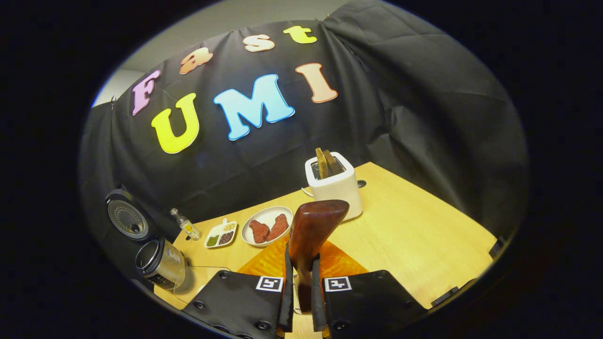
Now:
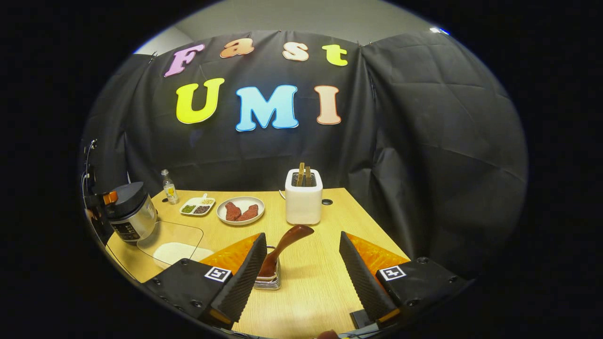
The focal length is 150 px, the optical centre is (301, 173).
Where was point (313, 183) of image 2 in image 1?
[342, 168]
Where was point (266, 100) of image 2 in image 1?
[249, 97]
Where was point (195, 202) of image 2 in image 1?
[217, 231]
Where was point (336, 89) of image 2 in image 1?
[318, 65]
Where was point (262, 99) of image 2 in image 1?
[245, 98]
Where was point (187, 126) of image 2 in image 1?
[178, 155]
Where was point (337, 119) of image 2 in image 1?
[333, 93]
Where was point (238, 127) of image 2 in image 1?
[231, 136]
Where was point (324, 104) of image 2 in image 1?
[313, 82]
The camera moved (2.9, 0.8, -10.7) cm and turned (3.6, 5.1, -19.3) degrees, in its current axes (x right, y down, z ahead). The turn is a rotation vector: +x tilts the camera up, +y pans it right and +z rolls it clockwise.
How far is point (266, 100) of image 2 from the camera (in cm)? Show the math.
Match in image 1: (249, 97)
Lens distortion: too large to triangulate
Depth ~ 77.5 cm
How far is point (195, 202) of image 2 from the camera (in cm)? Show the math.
Match in image 1: (217, 231)
Lens distortion: too large to triangulate
Depth ~ 59.4 cm
